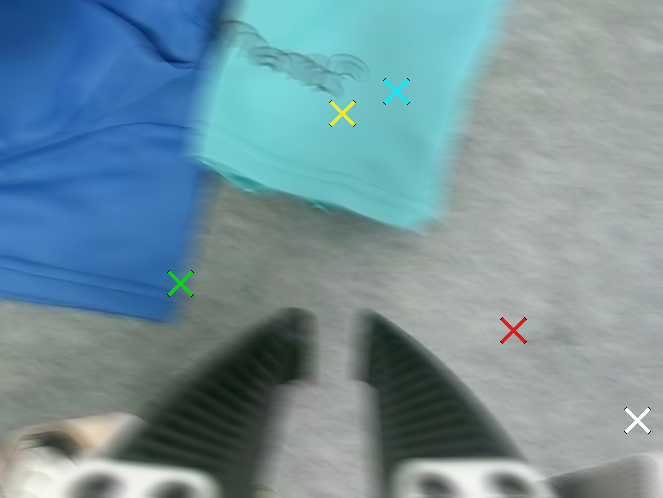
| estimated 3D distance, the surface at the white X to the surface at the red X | 132mm |
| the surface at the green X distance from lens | 250mm |
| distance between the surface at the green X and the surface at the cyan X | 157mm |
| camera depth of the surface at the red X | 313mm |
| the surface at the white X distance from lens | 347mm |
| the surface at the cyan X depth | 258mm |
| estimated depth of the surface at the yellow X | 252mm |
